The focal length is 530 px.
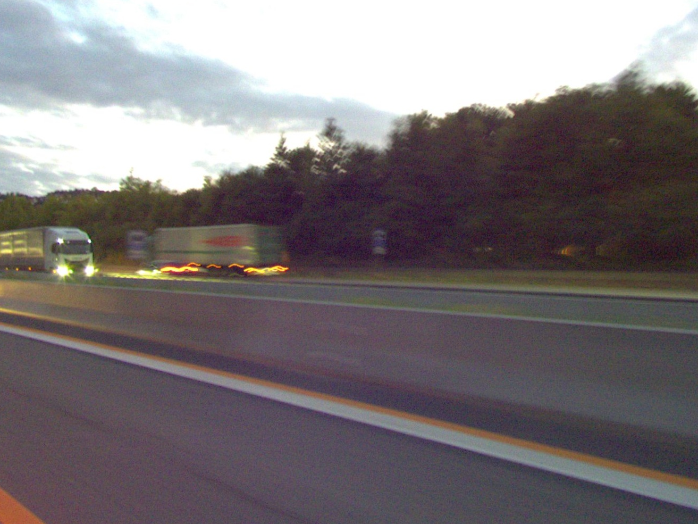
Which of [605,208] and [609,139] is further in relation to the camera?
[609,139]

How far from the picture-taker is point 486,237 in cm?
3674

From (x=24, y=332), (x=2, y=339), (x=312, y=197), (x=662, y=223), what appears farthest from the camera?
(x=312, y=197)

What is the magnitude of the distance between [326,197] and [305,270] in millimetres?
8230

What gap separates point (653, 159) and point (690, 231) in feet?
22.8

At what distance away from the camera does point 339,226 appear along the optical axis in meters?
46.0

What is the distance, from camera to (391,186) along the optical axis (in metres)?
41.5

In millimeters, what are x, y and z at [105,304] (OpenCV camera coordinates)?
(-4779, 806, 10242)

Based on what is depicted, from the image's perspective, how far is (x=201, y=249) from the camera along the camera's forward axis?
42.2m

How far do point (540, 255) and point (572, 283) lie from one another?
4.03 meters

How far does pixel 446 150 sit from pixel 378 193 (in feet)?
23.1

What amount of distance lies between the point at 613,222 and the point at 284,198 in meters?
35.9

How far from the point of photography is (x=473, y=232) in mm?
37176

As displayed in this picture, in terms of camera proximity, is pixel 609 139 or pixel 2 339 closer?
pixel 2 339

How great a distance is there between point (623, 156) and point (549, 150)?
21.3 feet

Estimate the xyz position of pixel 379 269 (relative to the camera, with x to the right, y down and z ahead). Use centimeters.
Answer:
(231, 58, 4117)

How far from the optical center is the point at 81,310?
35.8ft

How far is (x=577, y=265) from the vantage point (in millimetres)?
32496

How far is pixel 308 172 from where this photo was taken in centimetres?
4749

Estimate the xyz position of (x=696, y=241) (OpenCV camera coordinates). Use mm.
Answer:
(18430, -1108, 29028)

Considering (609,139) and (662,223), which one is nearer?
(662,223)

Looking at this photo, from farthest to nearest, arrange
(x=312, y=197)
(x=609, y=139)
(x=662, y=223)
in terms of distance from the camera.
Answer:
(x=312, y=197) → (x=609, y=139) → (x=662, y=223)

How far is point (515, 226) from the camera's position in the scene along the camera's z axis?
116 feet
